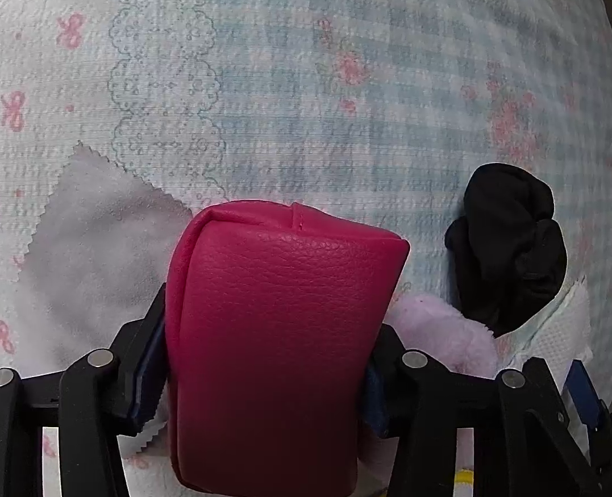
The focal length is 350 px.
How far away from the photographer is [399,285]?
143 mm

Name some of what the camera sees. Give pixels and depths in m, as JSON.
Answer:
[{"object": "magenta leather pouch", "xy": [281, 344], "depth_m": 0.085}, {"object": "grey cloth", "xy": [100, 249], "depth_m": 0.107}]

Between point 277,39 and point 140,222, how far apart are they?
83mm

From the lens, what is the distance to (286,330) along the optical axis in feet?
0.277

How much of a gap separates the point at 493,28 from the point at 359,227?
0.470 ft

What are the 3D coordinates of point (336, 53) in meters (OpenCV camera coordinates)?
(0.013, -0.073, 0.119)

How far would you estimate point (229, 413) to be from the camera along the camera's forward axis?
0.284 ft

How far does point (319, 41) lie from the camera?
0.381 ft

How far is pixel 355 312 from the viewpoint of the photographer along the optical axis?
0.281 ft

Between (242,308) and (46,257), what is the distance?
0.079 metres

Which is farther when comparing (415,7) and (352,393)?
(415,7)

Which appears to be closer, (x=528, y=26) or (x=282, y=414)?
(x=282, y=414)

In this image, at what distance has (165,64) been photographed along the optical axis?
0.102 meters

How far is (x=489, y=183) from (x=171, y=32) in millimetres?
133

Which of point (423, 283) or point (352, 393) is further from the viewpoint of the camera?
point (423, 283)

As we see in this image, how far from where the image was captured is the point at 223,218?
88 mm

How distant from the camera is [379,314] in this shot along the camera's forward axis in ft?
0.288

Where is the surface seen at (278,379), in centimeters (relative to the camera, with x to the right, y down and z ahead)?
(-0.6, 3.4, 8.6)
